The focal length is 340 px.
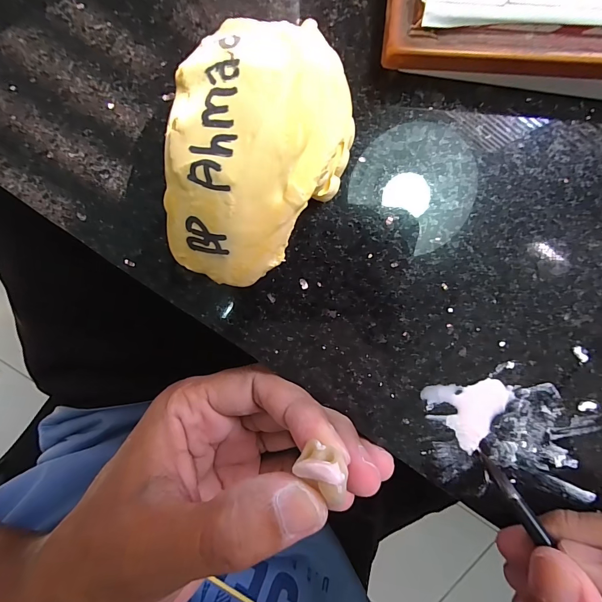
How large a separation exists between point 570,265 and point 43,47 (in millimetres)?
184

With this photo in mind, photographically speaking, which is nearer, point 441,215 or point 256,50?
point 256,50

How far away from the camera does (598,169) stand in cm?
11.0

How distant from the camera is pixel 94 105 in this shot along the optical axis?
10.8cm

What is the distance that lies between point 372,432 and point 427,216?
7.9cm

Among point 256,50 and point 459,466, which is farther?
point 459,466

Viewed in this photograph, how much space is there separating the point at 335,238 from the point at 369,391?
2.20 inches

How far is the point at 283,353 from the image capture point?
0.397 feet

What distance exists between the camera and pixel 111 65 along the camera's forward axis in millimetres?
106

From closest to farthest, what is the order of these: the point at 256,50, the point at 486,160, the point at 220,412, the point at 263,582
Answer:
the point at 256,50 → the point at 486,160 → the point at 220,412 → the point at 263,582

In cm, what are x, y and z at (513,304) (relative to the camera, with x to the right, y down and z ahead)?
(7.3, 0.1, 11.7)

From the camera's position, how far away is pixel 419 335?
119 millimetres

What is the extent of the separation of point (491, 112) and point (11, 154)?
0.509ft

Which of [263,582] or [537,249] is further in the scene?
[263,582]

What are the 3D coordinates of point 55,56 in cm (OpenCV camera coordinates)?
(-7.7, -7.6, 10.6)

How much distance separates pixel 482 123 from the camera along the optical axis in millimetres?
108

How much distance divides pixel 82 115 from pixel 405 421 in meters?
0.151

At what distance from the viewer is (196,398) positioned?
132 millimetres

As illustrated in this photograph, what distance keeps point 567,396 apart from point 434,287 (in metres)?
0.063

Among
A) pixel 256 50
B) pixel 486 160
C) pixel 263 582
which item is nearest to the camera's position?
pixel 256 50

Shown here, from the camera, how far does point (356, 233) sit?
114 millimetres

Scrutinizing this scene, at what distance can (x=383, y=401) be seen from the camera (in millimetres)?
123

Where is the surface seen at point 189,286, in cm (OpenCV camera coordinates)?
(-3.8, -0.5, 11.6)
